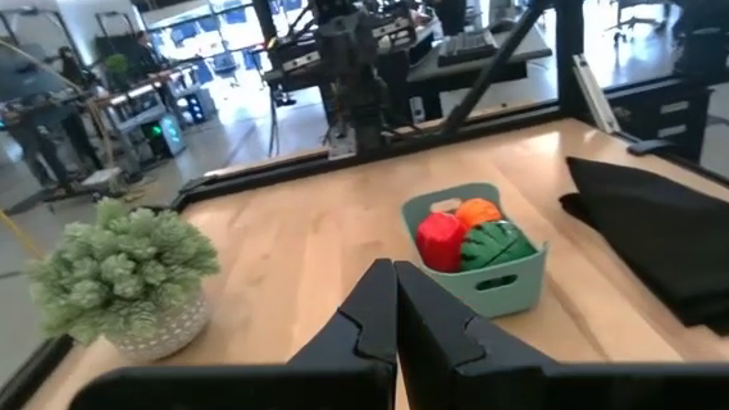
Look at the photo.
Input: depth of the tupperware at (x=491, y=279)
Output: 34.0 centimeters
Input: depth of point (x=516, y=200)
Output: 52.6 centimeters
Input: depth of point (x=711, y=358)
Output: 27.6 centimeters
